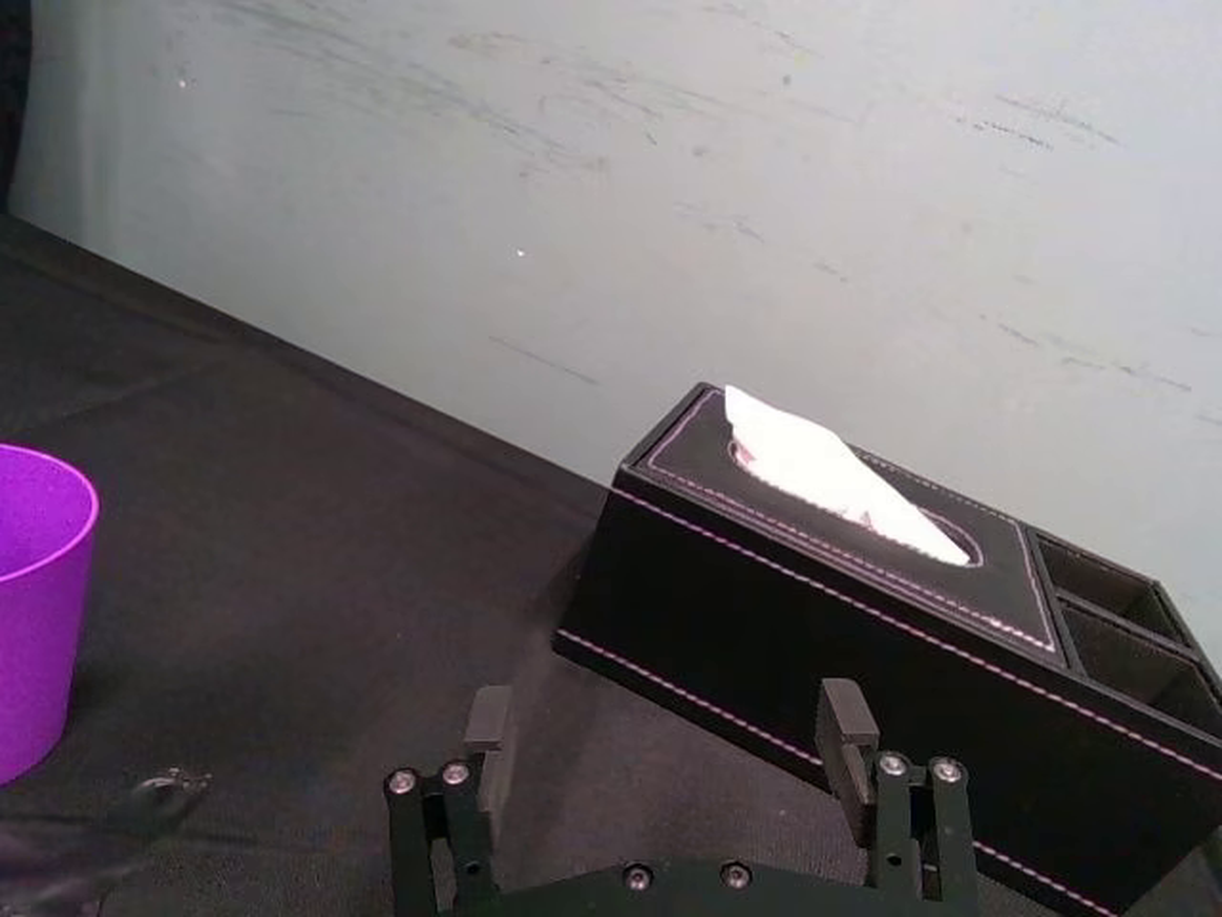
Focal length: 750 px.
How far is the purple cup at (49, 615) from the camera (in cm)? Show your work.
Physical span ≈ 8.6 cm
Endpoints: (49, 457), (49, 751)
Span in the image = 751 − 457 = 294 px
Distance from the camera = focal length × physical span ÷ span in the image = 750 × 8.6 ÷ 294 = 21.9 cm
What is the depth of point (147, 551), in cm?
29.9
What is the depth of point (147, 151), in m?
0.802
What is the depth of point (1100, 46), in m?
0.502
